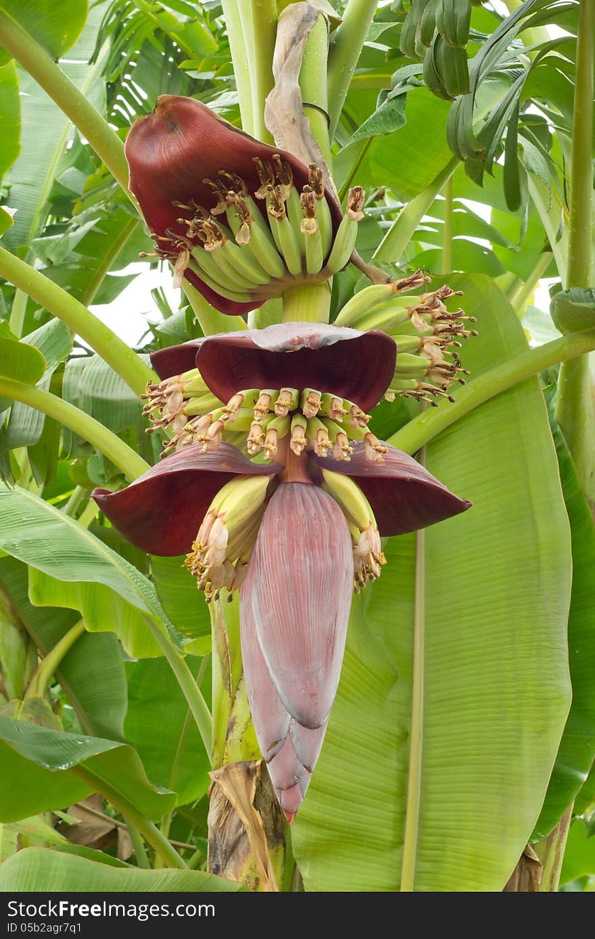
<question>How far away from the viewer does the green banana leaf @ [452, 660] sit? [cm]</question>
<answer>139.0cm</answer>
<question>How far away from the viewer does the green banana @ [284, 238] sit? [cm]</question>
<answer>100.4cm</answer>
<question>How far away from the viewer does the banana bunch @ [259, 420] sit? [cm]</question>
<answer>92.2cm</answer>
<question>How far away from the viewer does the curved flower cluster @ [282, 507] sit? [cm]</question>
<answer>89.8cm</answer>
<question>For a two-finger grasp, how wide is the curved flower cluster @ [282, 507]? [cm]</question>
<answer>27.2cm</answer>
